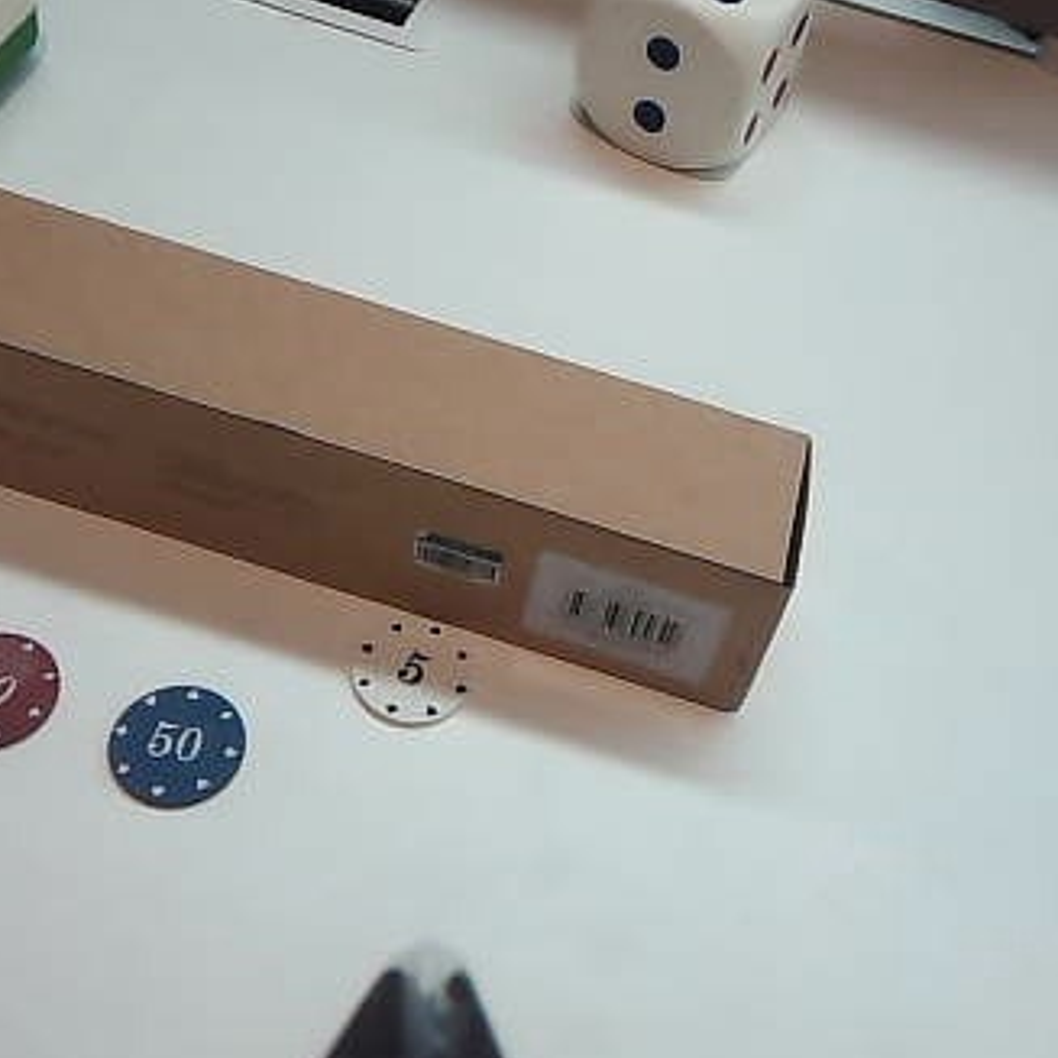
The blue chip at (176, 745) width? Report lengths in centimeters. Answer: 4 cm
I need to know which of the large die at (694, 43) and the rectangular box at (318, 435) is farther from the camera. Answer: the large die
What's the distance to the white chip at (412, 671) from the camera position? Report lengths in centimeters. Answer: 46 cm
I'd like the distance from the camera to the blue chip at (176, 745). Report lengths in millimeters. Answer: 430 mm
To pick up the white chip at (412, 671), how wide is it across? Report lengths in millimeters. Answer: 35 mm
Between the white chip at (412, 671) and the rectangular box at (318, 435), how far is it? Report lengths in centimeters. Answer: 8 cm
